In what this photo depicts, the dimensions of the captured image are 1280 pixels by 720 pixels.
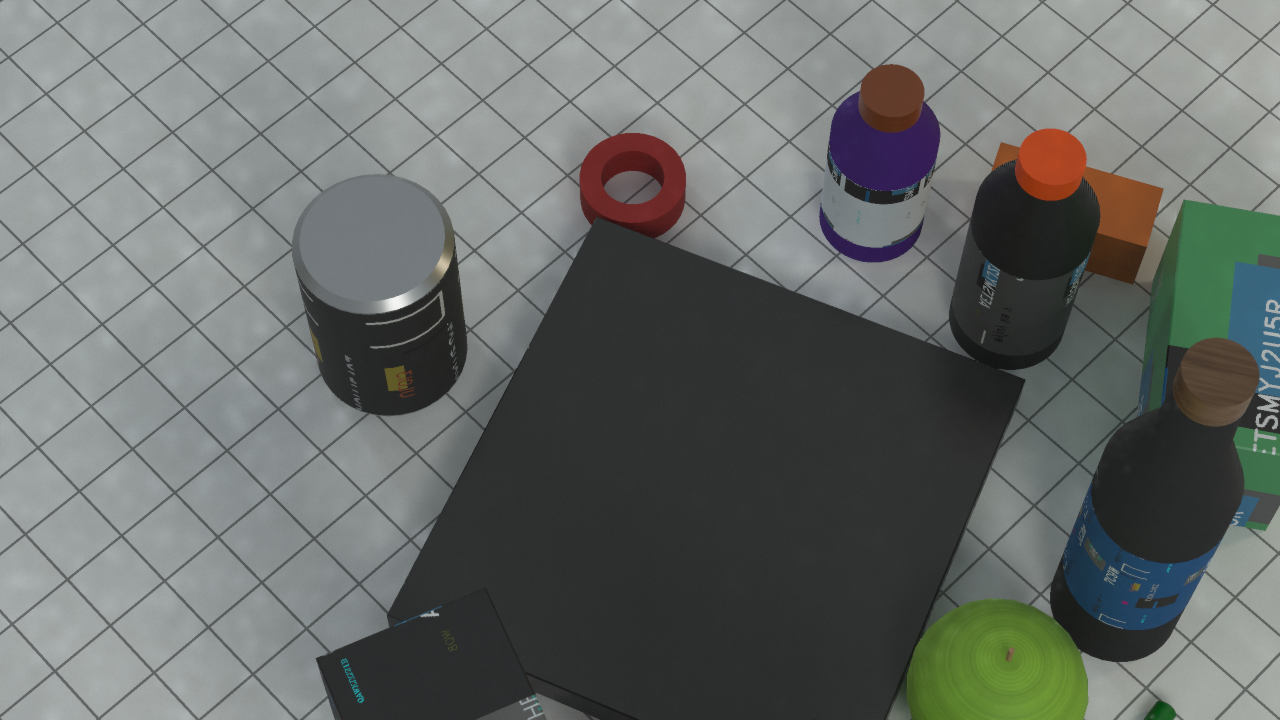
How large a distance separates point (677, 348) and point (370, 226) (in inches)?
6.60

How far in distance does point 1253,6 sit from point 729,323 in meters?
0.35

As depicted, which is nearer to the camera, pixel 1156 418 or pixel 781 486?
pixel 1156 418

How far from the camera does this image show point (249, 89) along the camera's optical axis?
1268 millimetres

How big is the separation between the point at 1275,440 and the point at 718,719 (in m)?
0.28

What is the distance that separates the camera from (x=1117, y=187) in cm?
119.9

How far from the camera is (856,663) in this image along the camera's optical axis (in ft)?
3.60

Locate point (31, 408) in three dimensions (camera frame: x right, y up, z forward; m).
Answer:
(-0.297, -0.024, 1.179)

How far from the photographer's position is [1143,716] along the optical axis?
1.11 metres

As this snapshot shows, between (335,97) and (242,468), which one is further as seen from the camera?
(335,97)

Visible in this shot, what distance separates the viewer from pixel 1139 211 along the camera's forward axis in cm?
119.2

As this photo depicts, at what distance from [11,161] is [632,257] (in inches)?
12.91

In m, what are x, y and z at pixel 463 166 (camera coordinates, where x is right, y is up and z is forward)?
(-0.091, 0.100, 1.246)

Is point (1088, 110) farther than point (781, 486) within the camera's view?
Yes

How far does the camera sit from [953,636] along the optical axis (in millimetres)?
1054

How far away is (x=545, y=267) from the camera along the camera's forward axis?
1.22 metres

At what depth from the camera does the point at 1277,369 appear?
1.10 meters

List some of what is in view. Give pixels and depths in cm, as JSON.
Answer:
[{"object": "bottle", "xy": [879, 167], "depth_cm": 114.8}]
